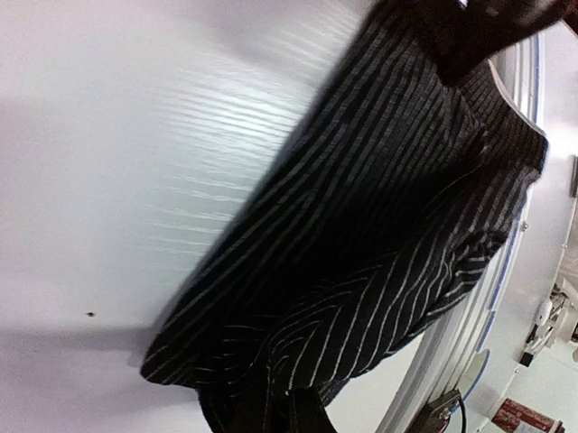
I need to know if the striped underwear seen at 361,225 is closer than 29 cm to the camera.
yes
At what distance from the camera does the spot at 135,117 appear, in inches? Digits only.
3.3
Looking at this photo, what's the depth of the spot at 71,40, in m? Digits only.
0.068
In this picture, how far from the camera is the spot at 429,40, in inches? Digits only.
4.9
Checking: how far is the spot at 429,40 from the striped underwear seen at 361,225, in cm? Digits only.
10.0
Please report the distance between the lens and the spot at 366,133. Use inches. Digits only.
4.8
